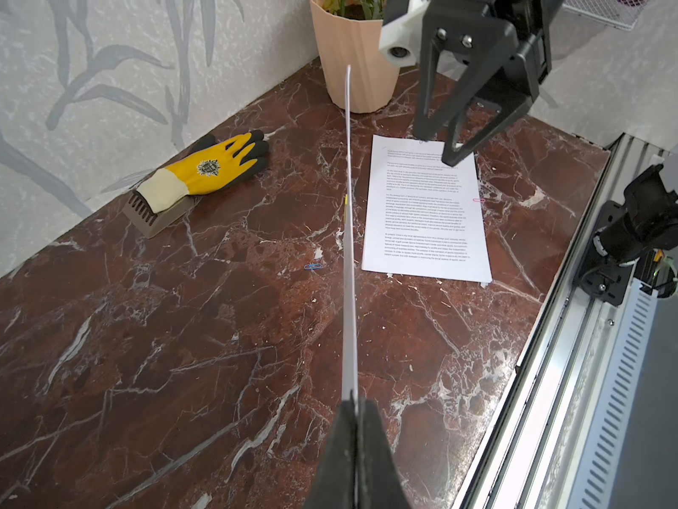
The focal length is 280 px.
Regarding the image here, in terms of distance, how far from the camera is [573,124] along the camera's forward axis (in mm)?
630

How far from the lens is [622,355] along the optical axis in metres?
0.389

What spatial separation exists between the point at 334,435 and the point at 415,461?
0.350 meters

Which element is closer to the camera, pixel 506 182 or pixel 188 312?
pixel 188 312

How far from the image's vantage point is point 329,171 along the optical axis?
0.571 m

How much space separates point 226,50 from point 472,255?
61.9 centimetres

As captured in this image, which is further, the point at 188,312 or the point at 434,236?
the point at 434,236

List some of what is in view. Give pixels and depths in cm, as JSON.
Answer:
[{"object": "pink paperclip", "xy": [479, 199], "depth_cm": 52.6}, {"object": "blue paperclip", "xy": [313, 266], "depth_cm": 47.8}, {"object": "plain document", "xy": [426, 211], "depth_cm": 52.0}]

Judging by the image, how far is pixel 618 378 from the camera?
1.237 ft

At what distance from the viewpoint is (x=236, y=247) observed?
501 mm

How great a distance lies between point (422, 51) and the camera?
20.4 cm

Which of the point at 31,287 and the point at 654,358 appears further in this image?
the point at 31,287

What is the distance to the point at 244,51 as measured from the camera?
0.633 meters

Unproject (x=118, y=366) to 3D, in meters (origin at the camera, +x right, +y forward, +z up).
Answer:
(-0.305, 0.421, -0.146)

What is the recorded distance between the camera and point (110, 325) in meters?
0.449

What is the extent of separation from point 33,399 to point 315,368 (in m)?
0.371

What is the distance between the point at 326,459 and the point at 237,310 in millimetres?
410

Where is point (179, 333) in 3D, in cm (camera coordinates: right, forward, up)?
(-23.2, 43.8, -10.8)
